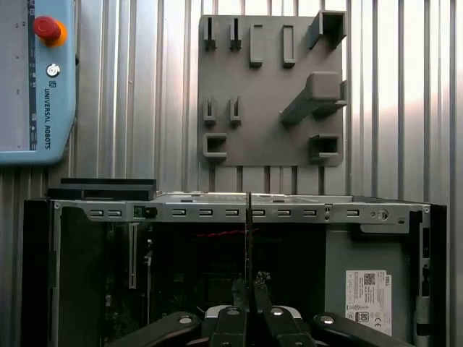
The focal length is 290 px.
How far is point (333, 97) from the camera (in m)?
0.272
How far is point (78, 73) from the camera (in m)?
0.406
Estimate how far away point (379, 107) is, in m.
0.418
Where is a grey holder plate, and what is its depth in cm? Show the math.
Position in the image: (257, 61)
Edges: (271, 16), (271, 165)
Span in the image = 165 − 16 = 149 px
Actual span ≈ 21.4 cm
Distance from the camera = focal length × actual span / span in the image = 290 × 21.4 / 149 = 41.7 cm
